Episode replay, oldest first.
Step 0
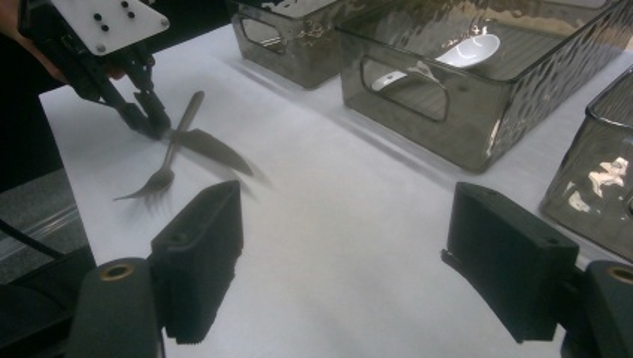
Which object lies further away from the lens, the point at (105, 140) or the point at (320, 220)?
the point at (105, 140)
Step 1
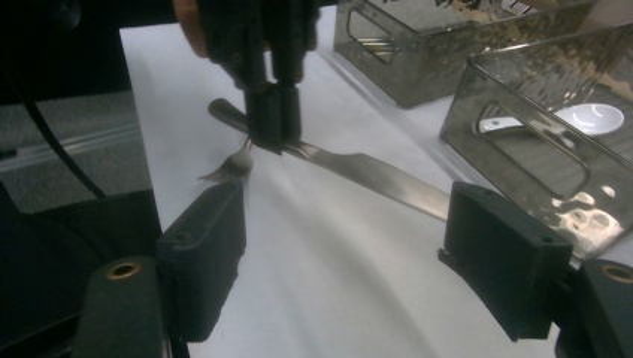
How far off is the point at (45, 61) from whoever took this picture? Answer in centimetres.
110.8 cm
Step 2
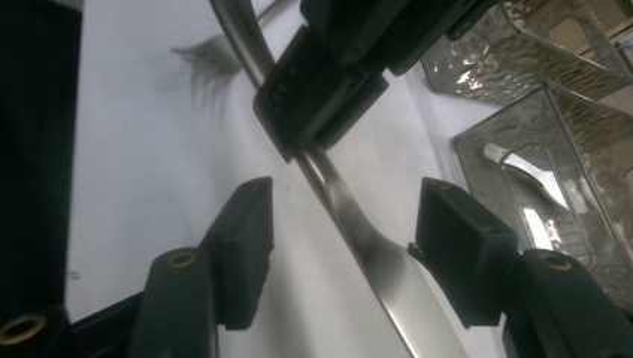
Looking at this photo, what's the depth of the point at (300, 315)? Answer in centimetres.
14.7 cm
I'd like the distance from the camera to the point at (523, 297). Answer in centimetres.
6.2 cm
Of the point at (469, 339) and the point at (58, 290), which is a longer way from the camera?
the point at (469, 339)
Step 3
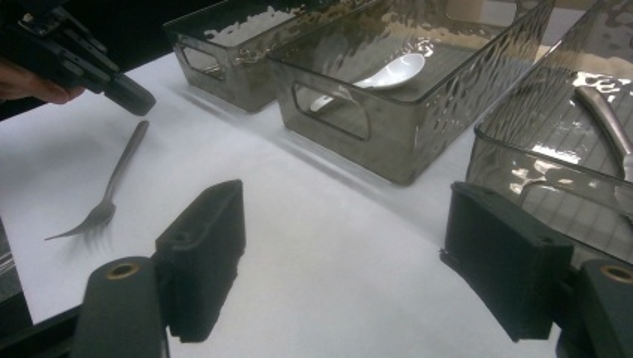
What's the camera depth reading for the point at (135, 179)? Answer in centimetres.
30.6 cm
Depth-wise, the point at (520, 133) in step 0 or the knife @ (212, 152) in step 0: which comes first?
the point at (520, 133) in step 0
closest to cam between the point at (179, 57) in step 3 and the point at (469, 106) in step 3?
the point at (469, 106) in step 3
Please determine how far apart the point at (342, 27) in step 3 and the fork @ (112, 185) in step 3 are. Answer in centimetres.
27.6 cm
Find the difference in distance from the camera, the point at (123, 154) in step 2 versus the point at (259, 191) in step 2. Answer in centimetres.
4.9 cm
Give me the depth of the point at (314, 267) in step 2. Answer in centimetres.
16.0 cm
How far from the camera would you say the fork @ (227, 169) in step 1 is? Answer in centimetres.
25.9 cm
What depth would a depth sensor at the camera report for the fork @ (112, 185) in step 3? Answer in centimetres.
30.2 cm
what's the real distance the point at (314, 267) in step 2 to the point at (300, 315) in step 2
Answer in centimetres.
2.3 cm
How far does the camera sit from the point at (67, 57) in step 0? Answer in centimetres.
25.2 cm
